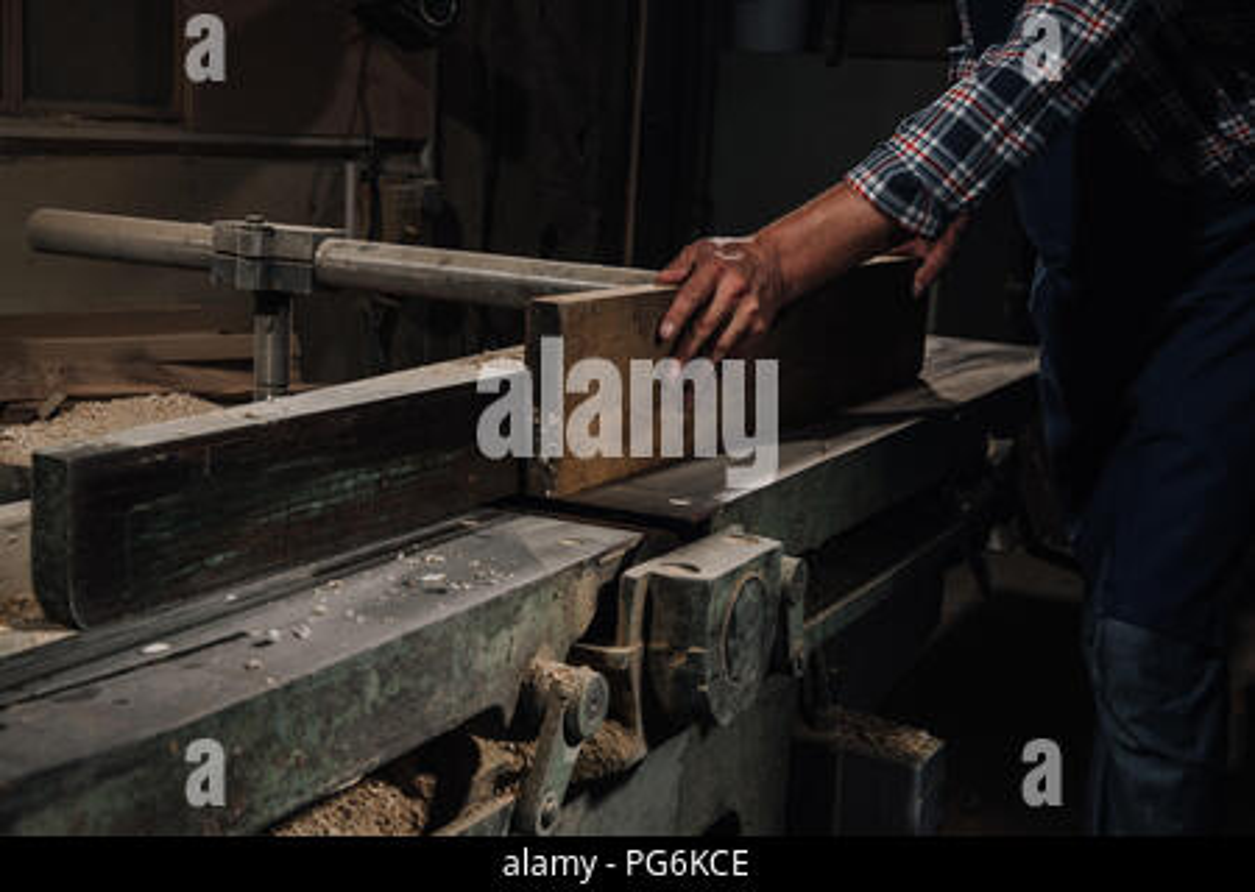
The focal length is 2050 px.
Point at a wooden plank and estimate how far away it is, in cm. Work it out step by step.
Location: (255, 491)
Edges: (32, 553), (517, 358)
Size in pixels = √((517 - 32)² + (553 - 358)²) = 523 px
Physical size ≈ 43.4 cm
Distance from the camera = focal length × physical size / size in pixels = 2050 × 43.4 / 523 = 170.1 cm
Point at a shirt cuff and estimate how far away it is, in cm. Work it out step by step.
Location: (899, 193)
Edges: (863, 163), (944, 229)
Size in pixels = √((944 - 863)² + (229 - 163)²) = 104 px
Physical size ≈ 10.3 cm
Distance from the camera = focal length × physical size / size in pixels = 2050 × 10.3 / 104 = 203.0 cm
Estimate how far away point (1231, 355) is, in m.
2.15
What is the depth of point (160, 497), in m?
1.64
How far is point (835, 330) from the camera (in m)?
2.40
